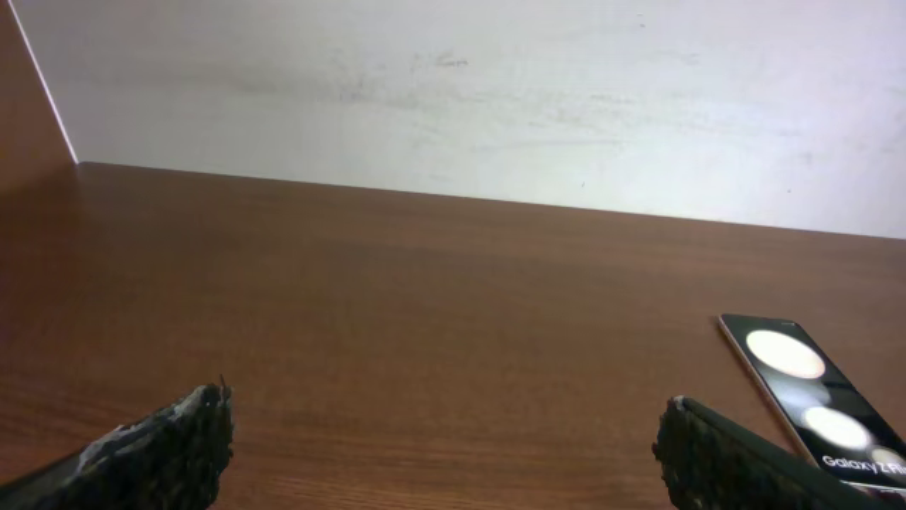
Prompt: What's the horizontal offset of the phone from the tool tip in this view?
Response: Roughly 26.5 cm to the right.

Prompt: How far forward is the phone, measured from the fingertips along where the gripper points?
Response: Estimated 14.5 cm.

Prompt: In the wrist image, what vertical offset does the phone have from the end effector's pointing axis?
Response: Roughly 17.3 cm down.

